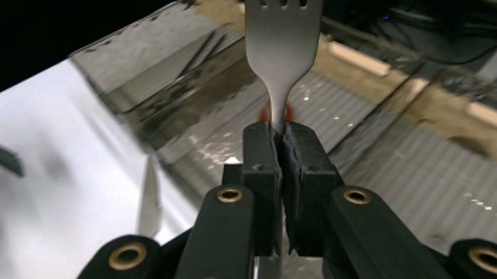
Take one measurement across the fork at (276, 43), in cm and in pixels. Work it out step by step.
True span: about 2.2 cm
Edge pixels: (245, 43), (317, 43)
Span in pixels = 317 - 245 = 72 px
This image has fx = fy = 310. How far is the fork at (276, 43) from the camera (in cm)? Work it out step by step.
Depth = focal length * true span / span in pixels = 310 * 2.2 / 72 = 9.5 cm
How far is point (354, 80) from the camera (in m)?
0.391
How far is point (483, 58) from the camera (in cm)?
133.6
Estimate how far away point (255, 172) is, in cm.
7.3
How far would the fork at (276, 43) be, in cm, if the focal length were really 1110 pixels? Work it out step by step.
Depth = focal length * true span / span in pixels = 1110 * 2.2 / 72 = 33.9 cm
